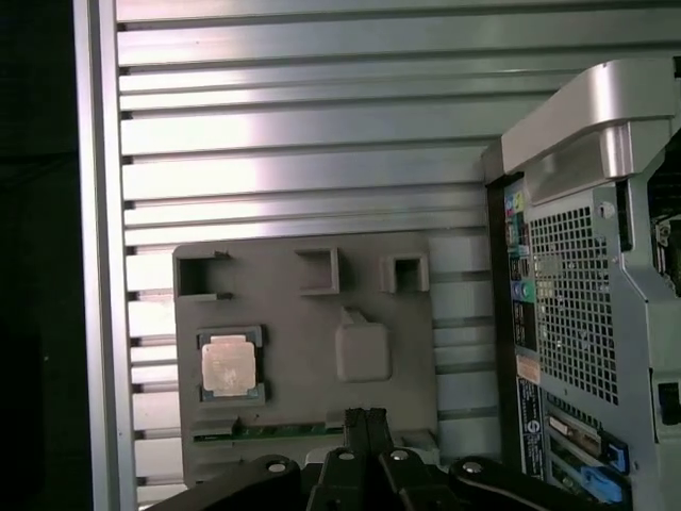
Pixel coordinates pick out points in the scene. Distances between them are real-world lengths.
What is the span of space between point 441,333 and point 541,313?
8.9cm

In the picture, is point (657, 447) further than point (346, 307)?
No

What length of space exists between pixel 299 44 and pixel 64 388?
1224 mm

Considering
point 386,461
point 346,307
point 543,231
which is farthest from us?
point 346,307

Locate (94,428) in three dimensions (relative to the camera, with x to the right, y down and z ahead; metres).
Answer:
(-0.211, 0.144, 0.359)

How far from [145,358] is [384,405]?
21.0 centimetres

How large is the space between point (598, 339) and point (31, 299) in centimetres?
139.6

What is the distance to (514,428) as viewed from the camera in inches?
13.78

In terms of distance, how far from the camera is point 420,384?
1.183 feet

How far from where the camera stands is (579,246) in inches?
10.05

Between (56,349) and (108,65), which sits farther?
(56,349)

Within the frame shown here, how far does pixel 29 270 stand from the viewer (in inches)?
46.79

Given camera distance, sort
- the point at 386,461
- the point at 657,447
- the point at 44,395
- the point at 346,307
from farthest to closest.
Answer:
the point at 44,395 → the point at 346,307 → the point at 657,447 → the point at 386,461

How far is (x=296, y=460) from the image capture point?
0.35 m

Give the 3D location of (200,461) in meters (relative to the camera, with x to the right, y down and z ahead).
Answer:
(-0.117, 0.169, 0.352)

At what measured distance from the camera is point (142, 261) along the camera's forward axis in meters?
0.37

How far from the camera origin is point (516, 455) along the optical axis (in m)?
0.35

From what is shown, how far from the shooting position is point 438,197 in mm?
370

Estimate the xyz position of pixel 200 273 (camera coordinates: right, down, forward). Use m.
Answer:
(-0.118, 0.010, 0.360)

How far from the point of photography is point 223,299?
359 mm

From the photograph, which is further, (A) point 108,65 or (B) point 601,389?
(A) point 108,65

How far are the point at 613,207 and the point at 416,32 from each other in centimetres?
24.7

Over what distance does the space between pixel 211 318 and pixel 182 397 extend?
0.07m
